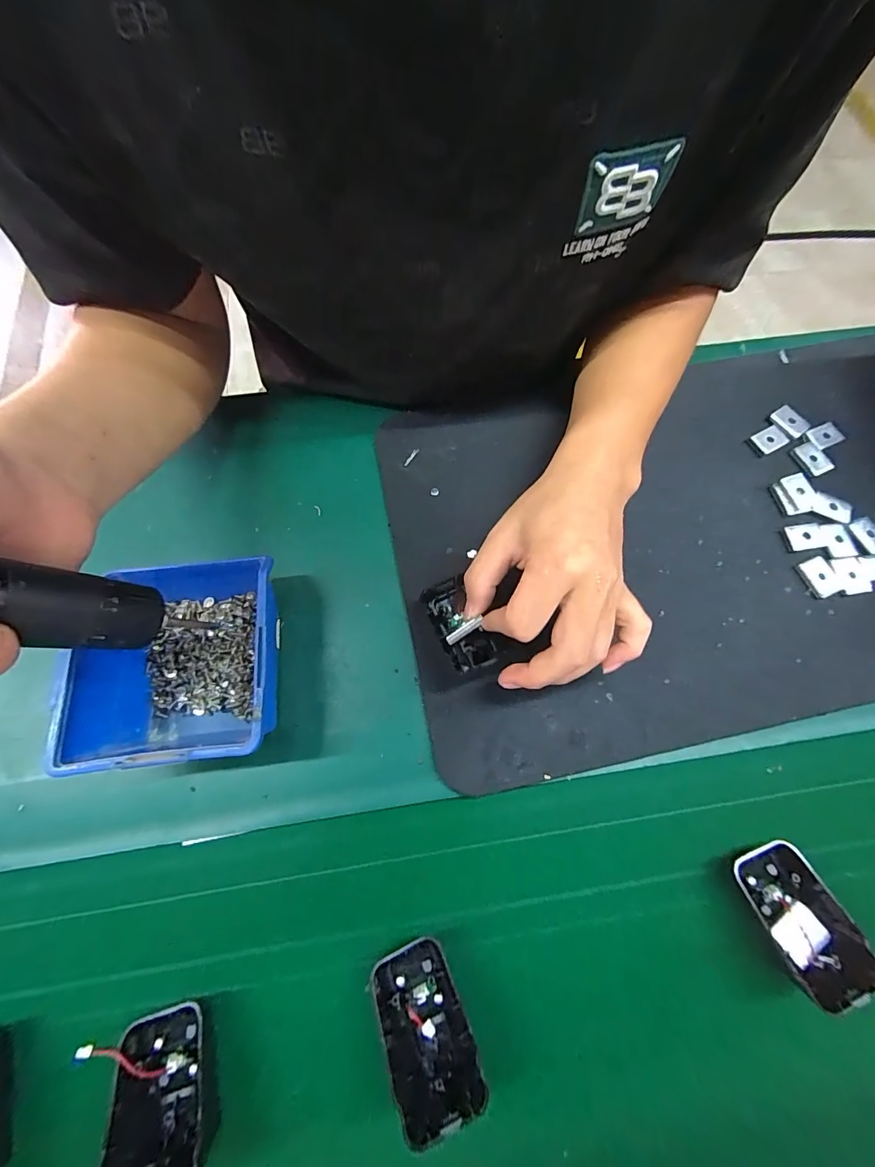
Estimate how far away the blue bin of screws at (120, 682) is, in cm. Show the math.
Opposite edges: (63, 666), (278, 666)
True span ≈ 13.6 cm
Apparent span = 278 - 63 = 215 px
Focal length ≈ 410 px
Depth = focal length × true span / apparent span = 410 × 13.6 / 215 = 25.9 cm
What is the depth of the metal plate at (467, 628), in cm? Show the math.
Opposite edges: (445, 641), (483, 617)
True span ≈ 2.9 cm
Apparent span = √((483 - 445)² + (641 - 617)²) = 45 px
Depth = focal length × true span / apparent span = 410 × 2.9 / 45 = 26.4 cm
